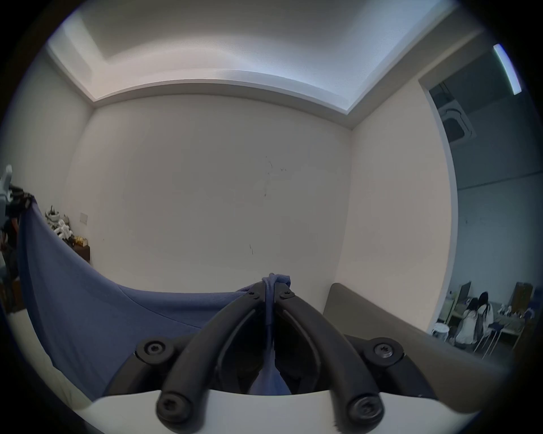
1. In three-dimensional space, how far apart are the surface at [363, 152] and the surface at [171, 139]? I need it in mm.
1539 millimetres
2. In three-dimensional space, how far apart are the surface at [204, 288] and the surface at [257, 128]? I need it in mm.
1270 millimetres
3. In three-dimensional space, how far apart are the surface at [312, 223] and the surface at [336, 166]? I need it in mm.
520 millimetres
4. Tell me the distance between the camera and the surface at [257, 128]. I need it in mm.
1130 millimetres
